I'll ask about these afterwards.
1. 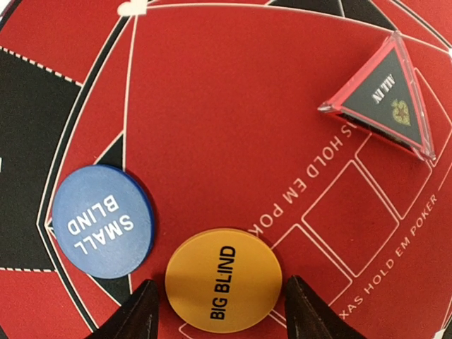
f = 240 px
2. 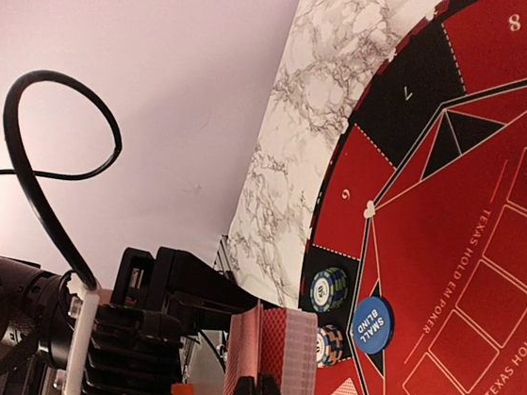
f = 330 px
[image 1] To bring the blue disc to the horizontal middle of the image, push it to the right.
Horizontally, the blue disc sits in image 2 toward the right.
